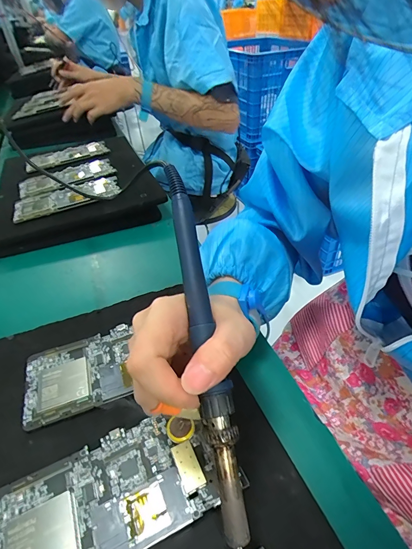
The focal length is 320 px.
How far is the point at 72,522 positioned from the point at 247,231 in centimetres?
25.0

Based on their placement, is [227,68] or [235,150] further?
[235,150]

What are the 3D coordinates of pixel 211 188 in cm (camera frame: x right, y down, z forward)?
(1.7, -25.5, 95.3)

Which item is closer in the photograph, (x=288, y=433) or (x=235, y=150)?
(x=288, y=433)

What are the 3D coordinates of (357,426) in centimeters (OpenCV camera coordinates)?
(15.3, 15.3, 32.4)

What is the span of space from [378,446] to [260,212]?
26.4 cm

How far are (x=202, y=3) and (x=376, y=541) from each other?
0.855 metres

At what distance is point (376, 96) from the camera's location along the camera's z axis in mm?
197

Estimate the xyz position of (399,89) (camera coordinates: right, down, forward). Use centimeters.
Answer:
(11.1, -10.6, 18.4)

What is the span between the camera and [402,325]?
0.933 ft

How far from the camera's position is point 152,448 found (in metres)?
0.226

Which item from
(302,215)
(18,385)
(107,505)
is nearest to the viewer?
(107,505)

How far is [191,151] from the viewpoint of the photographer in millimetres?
921

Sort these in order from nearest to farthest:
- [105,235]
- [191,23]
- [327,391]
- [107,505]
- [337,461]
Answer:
1. [107,505]
2. [337,461]
3. [327,391]
4. [105,235]
5. [191,23]

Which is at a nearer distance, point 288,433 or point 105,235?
point 288,433

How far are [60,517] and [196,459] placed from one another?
0.088 metres

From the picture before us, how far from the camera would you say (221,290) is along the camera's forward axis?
0.277 m

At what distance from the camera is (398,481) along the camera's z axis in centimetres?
27.2

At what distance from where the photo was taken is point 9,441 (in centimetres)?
23.8

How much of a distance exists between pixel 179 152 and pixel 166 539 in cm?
87.7

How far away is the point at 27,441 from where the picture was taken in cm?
24.0

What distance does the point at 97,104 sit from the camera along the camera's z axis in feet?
2.304

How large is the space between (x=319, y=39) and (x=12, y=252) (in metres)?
0.431
